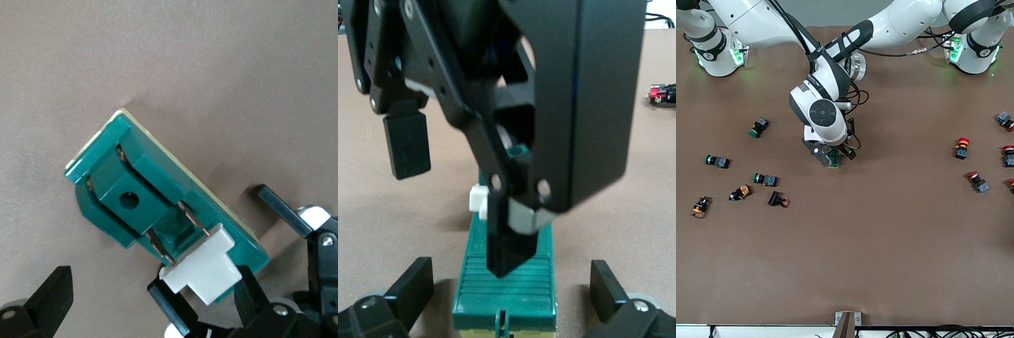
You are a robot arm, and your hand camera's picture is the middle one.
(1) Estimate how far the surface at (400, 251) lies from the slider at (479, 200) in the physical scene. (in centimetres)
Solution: 7.8 centimetres
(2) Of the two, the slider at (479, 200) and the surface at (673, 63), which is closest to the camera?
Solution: the slider at (479, 200)
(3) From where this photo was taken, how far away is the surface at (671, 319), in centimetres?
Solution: 9.8 centimetres
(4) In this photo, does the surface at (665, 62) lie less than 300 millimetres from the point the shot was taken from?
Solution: no
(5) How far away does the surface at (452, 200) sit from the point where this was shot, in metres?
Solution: 0.207 metres
